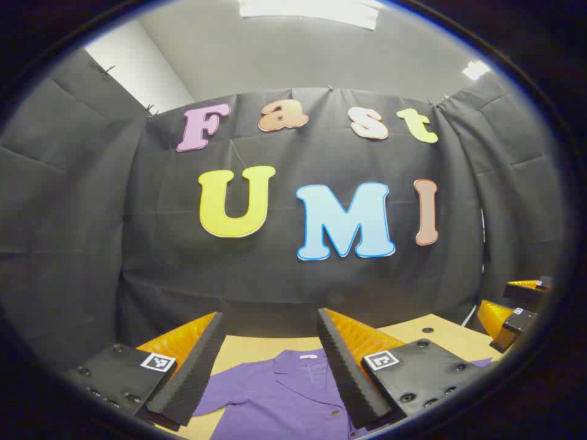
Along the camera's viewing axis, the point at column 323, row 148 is 86cm out.
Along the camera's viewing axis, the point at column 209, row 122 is 99cm out.
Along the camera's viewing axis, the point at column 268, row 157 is 89cm out.
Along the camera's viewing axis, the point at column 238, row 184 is 86cm out.
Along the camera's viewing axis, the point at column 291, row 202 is 81cm out.
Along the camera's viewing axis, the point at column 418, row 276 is 73cm out.
